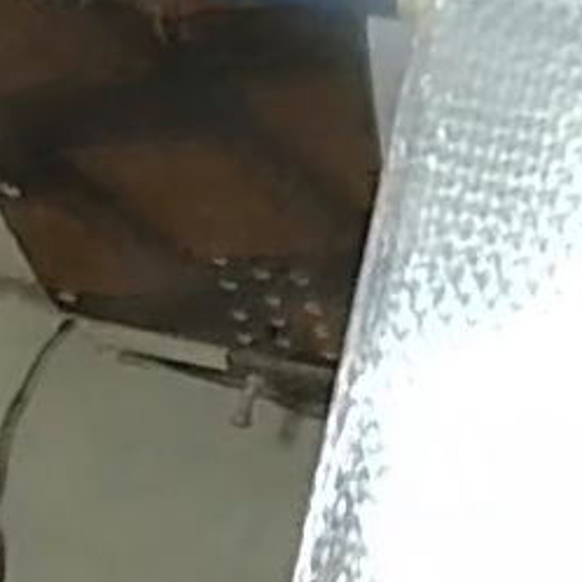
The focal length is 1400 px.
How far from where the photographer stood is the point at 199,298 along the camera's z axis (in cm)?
131.1

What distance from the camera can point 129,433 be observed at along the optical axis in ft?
4.843

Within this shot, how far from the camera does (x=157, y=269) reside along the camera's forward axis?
1284mm

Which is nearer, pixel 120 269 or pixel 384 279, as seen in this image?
pixel 384 279

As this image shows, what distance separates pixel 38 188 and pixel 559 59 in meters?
0.666

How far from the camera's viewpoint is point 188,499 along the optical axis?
4.803 feet

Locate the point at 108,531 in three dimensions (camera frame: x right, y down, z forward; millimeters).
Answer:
(-189, 251, 1464)

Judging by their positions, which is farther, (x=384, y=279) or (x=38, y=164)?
(x=38, y=164)

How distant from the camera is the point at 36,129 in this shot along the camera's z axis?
1.170 metres

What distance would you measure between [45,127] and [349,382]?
0.607m

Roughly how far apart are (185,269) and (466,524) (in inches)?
27.32

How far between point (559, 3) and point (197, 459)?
35.50 inches

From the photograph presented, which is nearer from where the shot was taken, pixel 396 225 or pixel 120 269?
pixel 396 225

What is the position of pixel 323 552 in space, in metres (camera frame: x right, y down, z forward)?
(0.014, 0.117, 0.621)

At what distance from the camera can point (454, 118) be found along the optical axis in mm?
647

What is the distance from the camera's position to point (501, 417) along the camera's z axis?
0.621 metres

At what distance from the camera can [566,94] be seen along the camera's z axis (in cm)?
63.5

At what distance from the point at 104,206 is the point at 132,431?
0.326 meters

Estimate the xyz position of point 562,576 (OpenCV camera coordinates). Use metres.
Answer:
(0.121, 0.127, 0.610)

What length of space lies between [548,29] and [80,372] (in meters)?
0.928

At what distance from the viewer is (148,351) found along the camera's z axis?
1.493 meters
